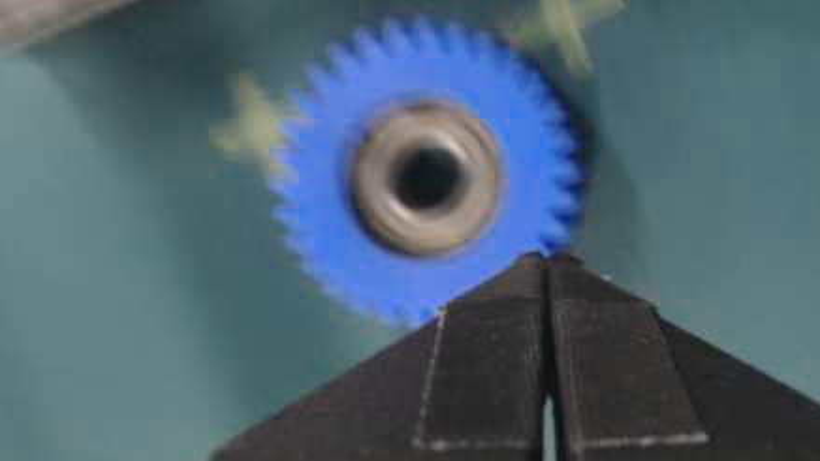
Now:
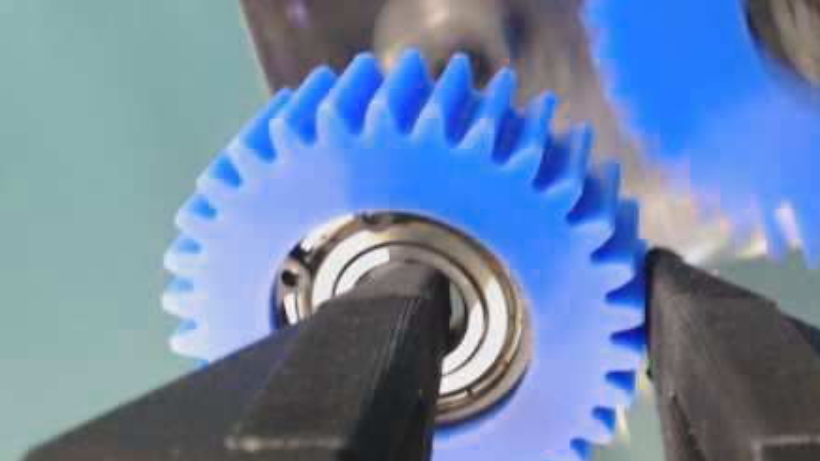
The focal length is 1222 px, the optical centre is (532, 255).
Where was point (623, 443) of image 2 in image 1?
hidden
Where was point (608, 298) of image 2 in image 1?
moved
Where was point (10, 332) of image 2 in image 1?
out of view
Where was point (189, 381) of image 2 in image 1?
on the gripper
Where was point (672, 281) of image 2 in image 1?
on the gripper
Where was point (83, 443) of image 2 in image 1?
on the gripper
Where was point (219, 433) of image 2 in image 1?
on the gripper
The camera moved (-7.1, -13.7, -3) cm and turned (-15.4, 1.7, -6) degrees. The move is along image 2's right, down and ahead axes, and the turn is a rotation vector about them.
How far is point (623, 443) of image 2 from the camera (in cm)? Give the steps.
Match in image 1: hidden, so can't triangulate
Depth by eye ~ 29.1 cm
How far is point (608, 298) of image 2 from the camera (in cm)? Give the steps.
Match in image 1: it moved, so can't triangulate
Depth by eye ~ 15.6 cm
